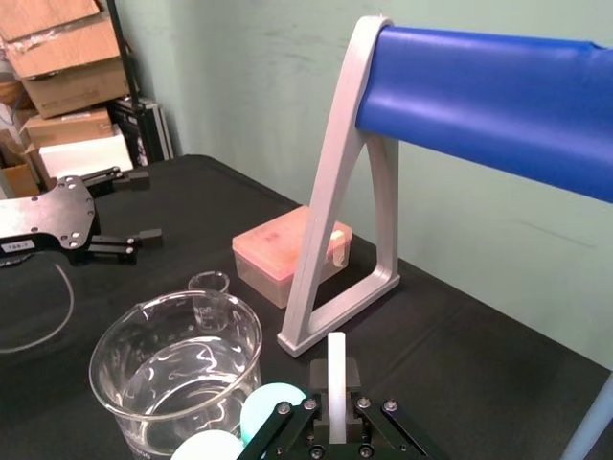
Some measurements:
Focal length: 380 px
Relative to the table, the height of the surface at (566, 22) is 10.0 in.
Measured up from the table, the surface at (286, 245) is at 2.1 in.
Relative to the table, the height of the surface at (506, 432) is 0.0 in.
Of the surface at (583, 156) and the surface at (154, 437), the surface at (583, 156) is higher.
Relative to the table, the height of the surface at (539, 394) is 0.0 in.
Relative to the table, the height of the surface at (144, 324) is 4.0 in.
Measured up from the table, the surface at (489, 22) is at 9.8 in.
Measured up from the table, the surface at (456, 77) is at 9.6 in.
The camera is 11.4 in above the table.
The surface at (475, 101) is 9.2 in above the table.
